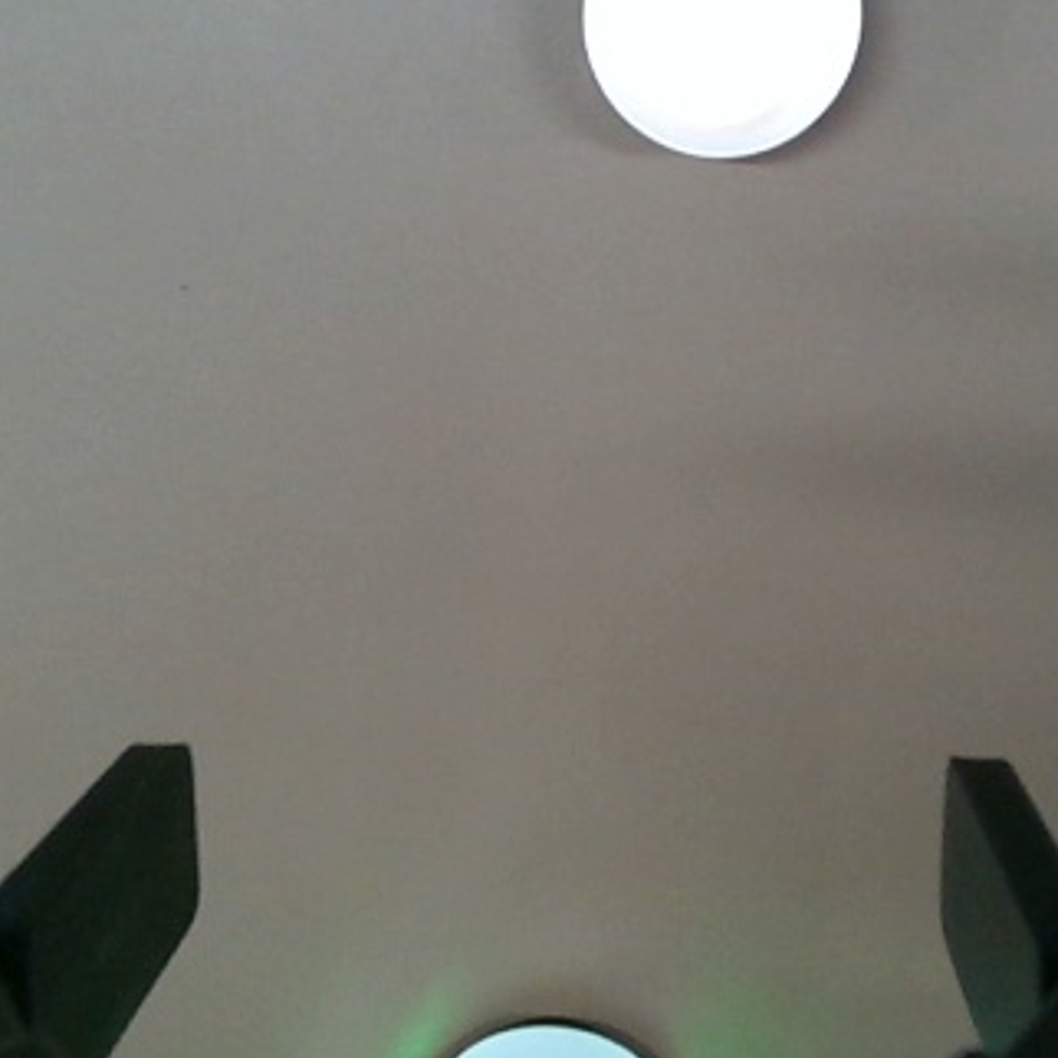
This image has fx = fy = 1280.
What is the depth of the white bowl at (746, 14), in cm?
57.5
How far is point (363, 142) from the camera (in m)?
0.61
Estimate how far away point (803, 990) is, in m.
0.70
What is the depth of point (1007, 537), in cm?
64.1
